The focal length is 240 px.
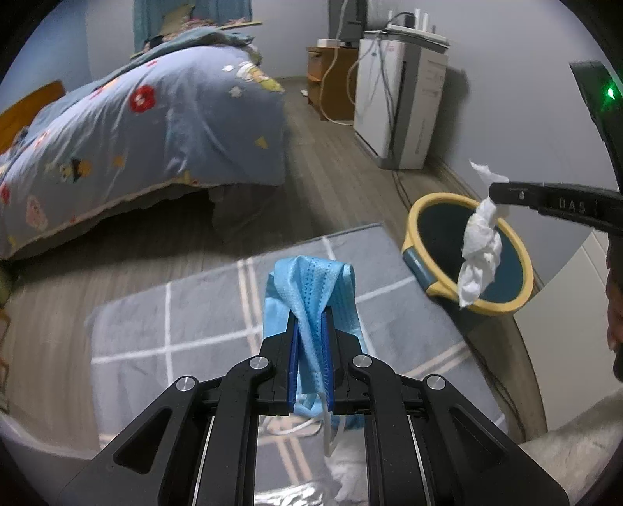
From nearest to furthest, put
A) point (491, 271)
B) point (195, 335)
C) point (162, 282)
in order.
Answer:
1. point (491, 271)
2. point (195, 335)
3. point (162, 282)

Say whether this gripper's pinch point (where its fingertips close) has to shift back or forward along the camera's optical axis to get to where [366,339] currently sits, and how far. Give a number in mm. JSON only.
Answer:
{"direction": "forward", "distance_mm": 142}

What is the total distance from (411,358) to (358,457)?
0.133 meters

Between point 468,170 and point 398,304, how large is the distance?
0.803 meters

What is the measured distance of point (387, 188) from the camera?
86.7cm

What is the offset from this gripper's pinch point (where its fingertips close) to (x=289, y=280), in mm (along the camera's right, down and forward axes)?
(-10, -24, -19)

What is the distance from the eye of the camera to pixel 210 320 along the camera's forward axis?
0.930 ft

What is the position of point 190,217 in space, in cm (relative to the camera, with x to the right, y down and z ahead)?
(-42.2, -13.6, 74.7)

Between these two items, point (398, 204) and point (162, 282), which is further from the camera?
point (398, 204)

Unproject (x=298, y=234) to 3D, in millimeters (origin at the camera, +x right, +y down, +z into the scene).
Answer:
(-41, -66, 702)

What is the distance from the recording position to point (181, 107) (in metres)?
0.409

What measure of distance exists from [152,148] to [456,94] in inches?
42.39

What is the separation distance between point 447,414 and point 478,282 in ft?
0.555

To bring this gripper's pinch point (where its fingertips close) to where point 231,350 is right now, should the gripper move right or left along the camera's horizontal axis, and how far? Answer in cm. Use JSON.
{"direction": "left", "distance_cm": 9.6}

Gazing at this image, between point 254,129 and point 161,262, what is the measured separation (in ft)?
1.543

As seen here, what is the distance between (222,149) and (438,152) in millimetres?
928

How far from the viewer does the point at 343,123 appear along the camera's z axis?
132.5 centimetres

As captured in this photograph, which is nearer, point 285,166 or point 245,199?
point 245,199

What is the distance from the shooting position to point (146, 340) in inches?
10.08

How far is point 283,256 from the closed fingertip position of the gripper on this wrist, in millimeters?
223

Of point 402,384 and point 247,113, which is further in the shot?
point 247,113

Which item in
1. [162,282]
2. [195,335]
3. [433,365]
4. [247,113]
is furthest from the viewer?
[162,282]

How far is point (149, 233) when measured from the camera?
700mm

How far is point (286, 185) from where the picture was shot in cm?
86.5

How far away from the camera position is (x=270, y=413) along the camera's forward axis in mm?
62

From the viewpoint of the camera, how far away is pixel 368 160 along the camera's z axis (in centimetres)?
100.9

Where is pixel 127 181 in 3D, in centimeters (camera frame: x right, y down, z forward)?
(-49.7, -20.4, 48.1)
